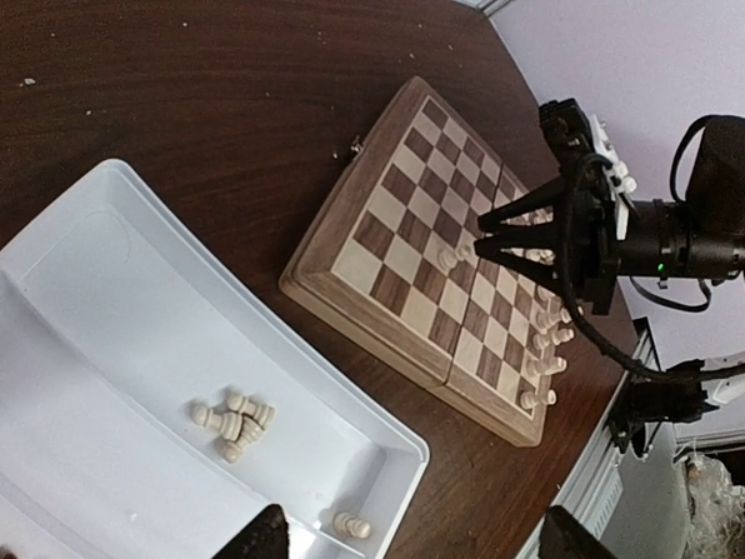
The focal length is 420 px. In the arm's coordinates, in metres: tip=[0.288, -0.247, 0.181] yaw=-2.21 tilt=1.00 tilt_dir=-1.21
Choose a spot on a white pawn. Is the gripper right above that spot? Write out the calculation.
White pawn: pixel (226, 424)
Where the gripper would land: (227, 483)
Error right in the image: about -0.006 m
Error up in the image: about 0.034 m
Image right, in the arm's axes = (cos(yaw), sin(yaw)) = (cos(-2.21), sin(-2.21)) = (-0.597, -0.803)
Image up, in the arm's axes = (-sin(yaw), cos(yaw)) = (0.803, -0.597)
Move = error right * image right + error up * image up = -0.006 * (-0.597, -0.803) + 0.034 * (0.803, -0.597) = (0.031, -0.015) m
Goal = tip + move = (0.288, -0.247) + (0.031, -0.015) = (0.319, -0.262) m
Distance to move = sqrt(0.031^2 + (-0.015)^2) = 0.034 m
Lined up (within 0.02 m)? 0.034 >= 0.02, so no
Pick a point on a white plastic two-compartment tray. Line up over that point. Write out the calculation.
White plastic two-compartment tray: pixel (126, 327)
Where the gripper would land: (227, 483)
Error right in the image: about -0.071 m
Error up in the image: about 0.078 m
Image right, in the arm's axes = (cos(yaw), sin(yaw)) = (cos(-2.21), sin(-2.21)) = (-0.597, -0.803)
Image up, in the arm's axes = (-sin(yaw), cos(yaw)) = (0.803, -0.597)
Move = error right * image right + error up * image up = -0.071 * (-0.597, -0.803) + 0.078 * (0.803, -0.597) = (0.105, 0.010) m
Goal = tip + move = (0.288, -0.247) + (0.105, 0.010) = (0.393, -0.237) m
Distance to move = sqrt(0.105^2 + 0.010^2) = 0.105 m
Lined up before moving (within 0.02 m)? 0.105 >= 0.02, so no
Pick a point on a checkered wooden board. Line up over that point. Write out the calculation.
Checkered wooden board: pixel (368, 270)
Where the gripper would land: (227, 483)
Error right in the image: about 0.077 m
Error up in the image: about 0.149 m
Image right, in the arm's axes = (cos(yaw), sin(yaw)) = (cos(-2.21), sin(-2.21)) = (-0.597, -0.803)
Image up, in the arm's axes = (-sin(yaw), cos(yaw)) = (0.803, -0.597)
Move = error right * image right + error up * image up = 0.077 * (-0.597, -0.803) + 0.149 * (0.803, -0.597) = (0.074, -0.151) m
Goal = tip + move = (0.288, -0.247) + (0.074, -0.151) = (0.362, -0.398) m
Distance to move = sqrt(0.074^2 + (-0.151)^2) = 0.168 m
Lined up before moving (within 0.02 m)? 0.168 >= 0.02, so no
